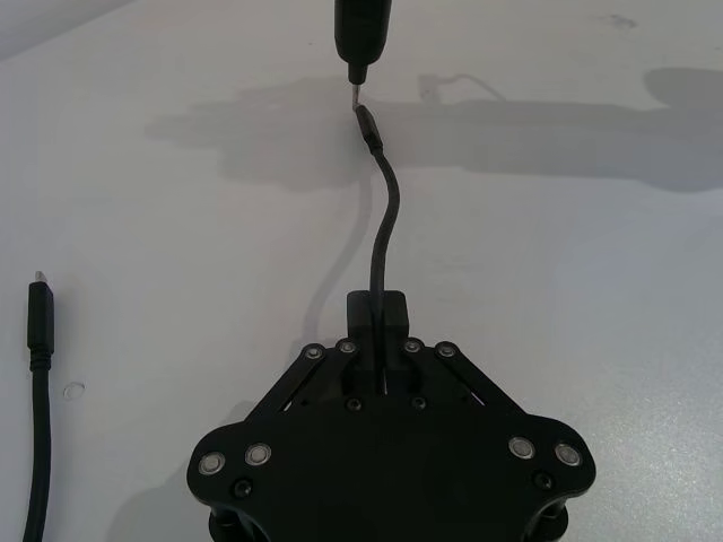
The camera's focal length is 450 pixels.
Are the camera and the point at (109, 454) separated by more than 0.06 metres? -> yes
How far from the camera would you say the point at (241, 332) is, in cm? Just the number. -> 16.5
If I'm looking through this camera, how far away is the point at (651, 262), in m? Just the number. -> 0.192
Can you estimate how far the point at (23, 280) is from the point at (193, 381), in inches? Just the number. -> 3.3
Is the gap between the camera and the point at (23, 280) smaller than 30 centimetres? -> yes
